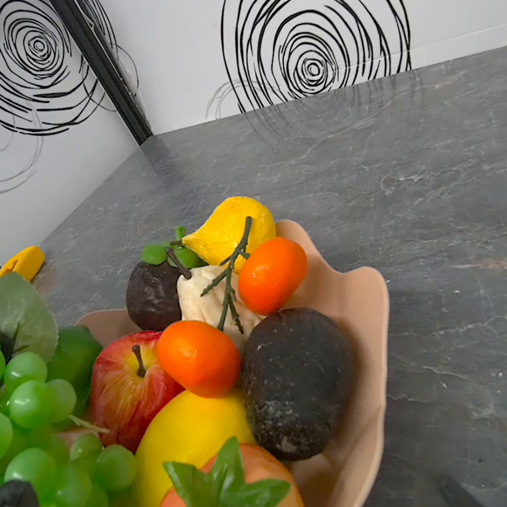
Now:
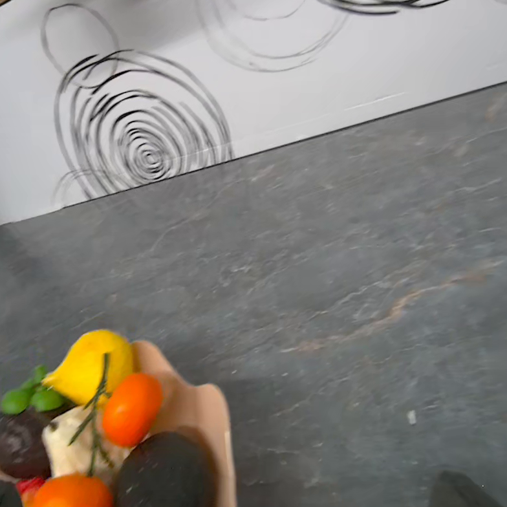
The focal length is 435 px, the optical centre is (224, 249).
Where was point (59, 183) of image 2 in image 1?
[215, 95]
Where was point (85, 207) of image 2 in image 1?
[237, 118]
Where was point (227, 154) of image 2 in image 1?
[405, 64]
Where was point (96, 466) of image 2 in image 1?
[226, 324]
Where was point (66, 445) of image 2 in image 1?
[198, 296]
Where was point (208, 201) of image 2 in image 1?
[375, 110]
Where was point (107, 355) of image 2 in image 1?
[250, 219]
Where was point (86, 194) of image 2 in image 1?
[240, 107]
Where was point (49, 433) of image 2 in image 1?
[183, 281]
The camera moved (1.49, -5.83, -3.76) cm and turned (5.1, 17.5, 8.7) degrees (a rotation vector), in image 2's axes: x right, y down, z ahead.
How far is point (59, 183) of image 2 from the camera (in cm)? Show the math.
Same point in image 1: (215, 95)
Lens distortion: small, but non-square pixels can throw off triangulation
Depth ≈ 83.2 cm
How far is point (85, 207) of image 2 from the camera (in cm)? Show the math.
Same point in image 1: (237, 118)
Lens distortion: small, but non-square pixels can throw off triangulation
Depth ≈ 76.6 cm
